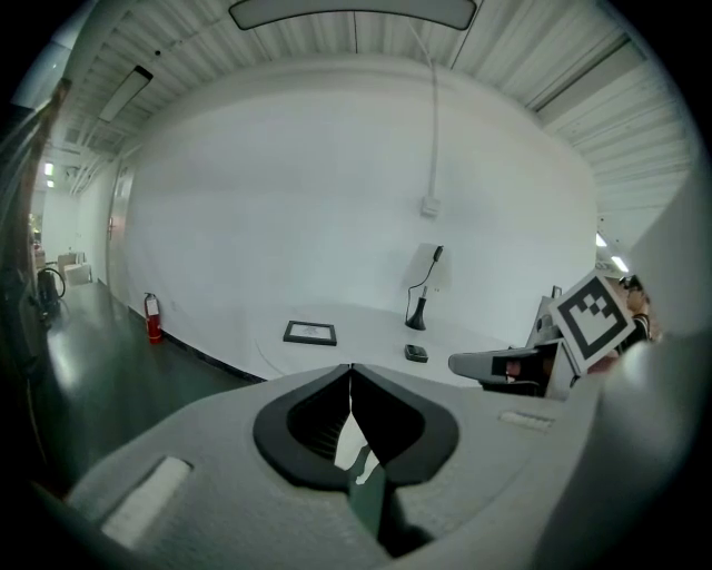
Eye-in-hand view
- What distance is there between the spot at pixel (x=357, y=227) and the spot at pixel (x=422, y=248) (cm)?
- 35.1 cm.
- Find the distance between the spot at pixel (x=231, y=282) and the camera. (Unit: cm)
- 92.8 cm.
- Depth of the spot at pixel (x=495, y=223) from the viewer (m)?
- 0.788 m.
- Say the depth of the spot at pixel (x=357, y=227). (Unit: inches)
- 33.2 in.
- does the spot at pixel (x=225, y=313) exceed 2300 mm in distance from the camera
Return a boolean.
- False
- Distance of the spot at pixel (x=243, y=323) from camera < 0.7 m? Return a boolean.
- False
